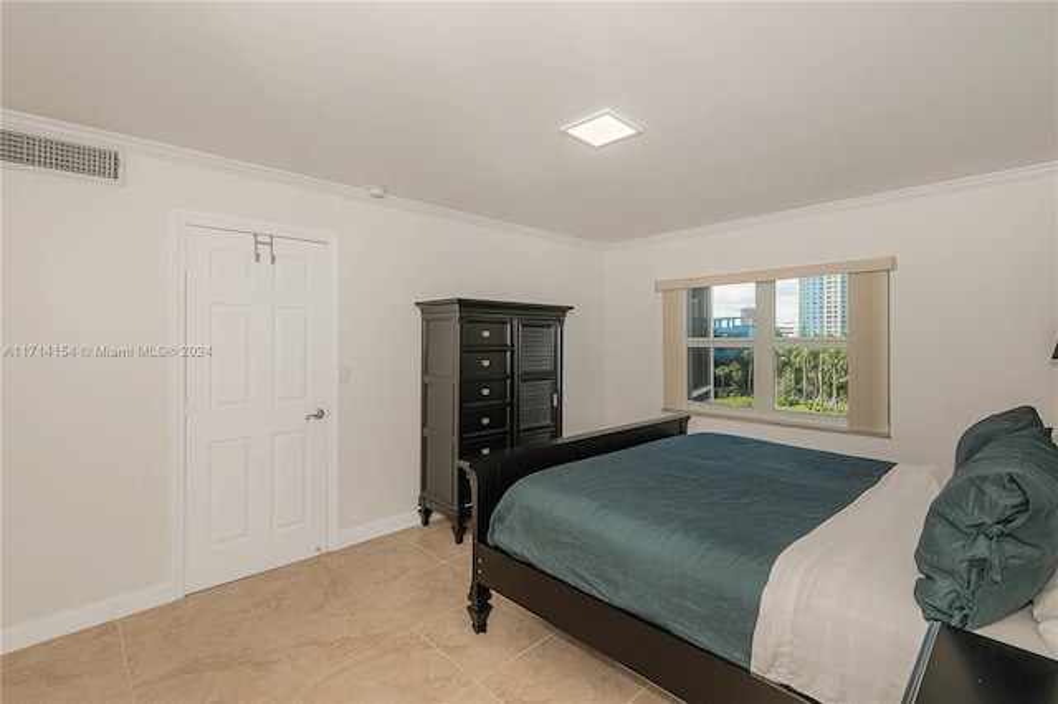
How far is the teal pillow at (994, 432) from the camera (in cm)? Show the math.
Edges: (954, 451), (1037, 412)
True size ≈ 40.5 cm
Size in the image = √((1037 - 954)² + (451 - 412)²) = 92 px
Focal length ≈ 500 px
Distance from the camera = focal length · true size / size in the image = 500 · 40.5 / 92 = 220.1 cm
